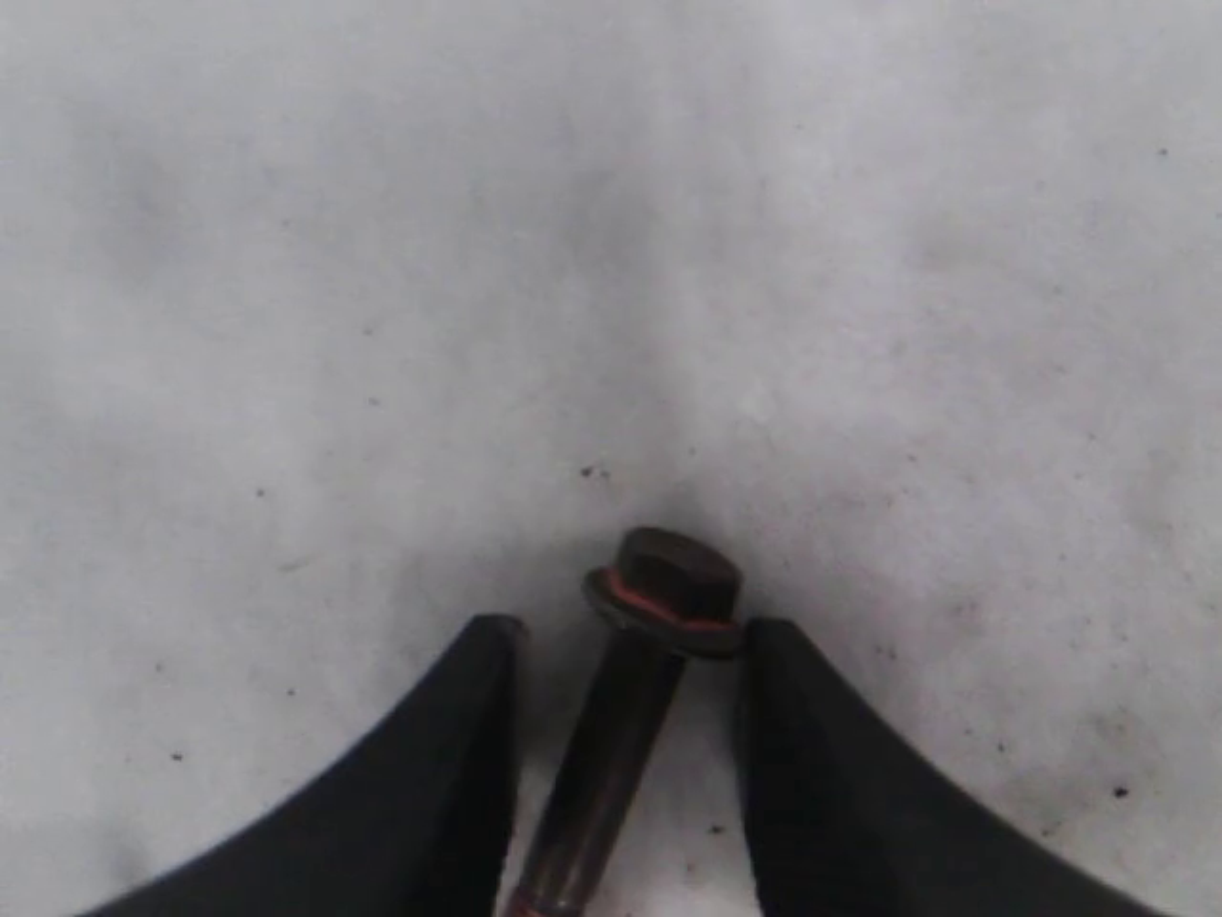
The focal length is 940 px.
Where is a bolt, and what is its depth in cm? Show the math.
Location: (669, 591)
Edges: (599, 880), (680, 534)
Size in the image = sqrt((680 - 599)^2 + (880 - 534)^2) = 355 px
Real size ≈ 4.4 cm
Depth = focal length * real size / size in the image = 940 * 4.4 / 355 = 11.7 cm
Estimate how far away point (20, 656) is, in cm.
13.0
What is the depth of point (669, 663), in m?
0.114
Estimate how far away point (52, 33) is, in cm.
12.4
